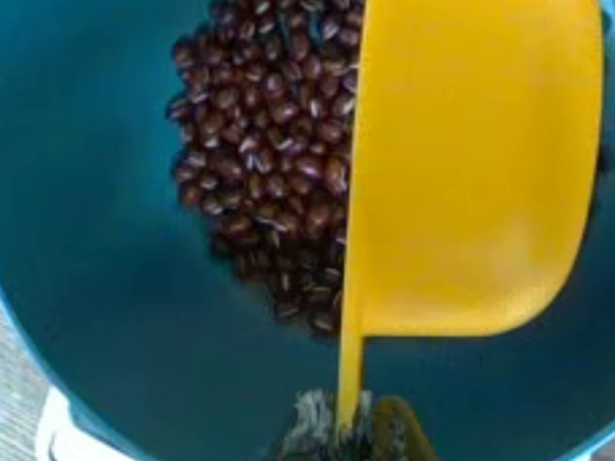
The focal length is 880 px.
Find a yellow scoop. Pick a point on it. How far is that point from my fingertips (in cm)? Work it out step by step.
Where the fingertips would meet: pixel (361, 440), depth ≈ 9.5 cm
Yellow scoop: pixel (475, 123), depth ≈ 9.8 cm
Forward = object depth - fingertip depth = 9.8 - 9.5 = 0.3 cm
Right of the fingertips ≈ 1.3 cm
Down from the fingertips ≈ -3.4 cm
Distance = √(forward² + right² + down²) = √(0.3² + 1.3² + (-3.4)²) = 3.7 cm
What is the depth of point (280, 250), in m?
0.228
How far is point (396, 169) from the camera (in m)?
0.096
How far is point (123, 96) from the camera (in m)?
0.231
